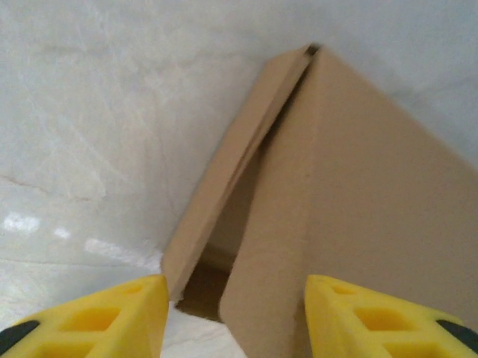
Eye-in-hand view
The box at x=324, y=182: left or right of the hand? right
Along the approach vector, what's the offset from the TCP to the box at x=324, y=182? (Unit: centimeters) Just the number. 4.8
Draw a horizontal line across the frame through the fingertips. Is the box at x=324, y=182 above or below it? above
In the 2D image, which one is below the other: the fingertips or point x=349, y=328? point x=349, y=328
